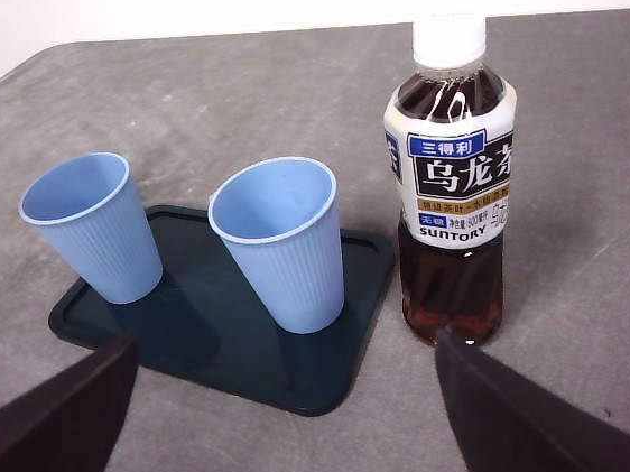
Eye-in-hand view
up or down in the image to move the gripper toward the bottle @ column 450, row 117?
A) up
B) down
A
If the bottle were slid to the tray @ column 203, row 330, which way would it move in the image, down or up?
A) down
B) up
A
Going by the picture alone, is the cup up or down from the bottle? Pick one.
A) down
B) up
A
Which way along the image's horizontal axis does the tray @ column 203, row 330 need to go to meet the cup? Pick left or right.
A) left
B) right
A
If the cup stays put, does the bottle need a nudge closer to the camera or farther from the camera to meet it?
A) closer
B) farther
B
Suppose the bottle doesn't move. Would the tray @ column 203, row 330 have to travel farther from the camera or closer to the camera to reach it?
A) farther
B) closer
B
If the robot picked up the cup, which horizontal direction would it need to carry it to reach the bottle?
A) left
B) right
B
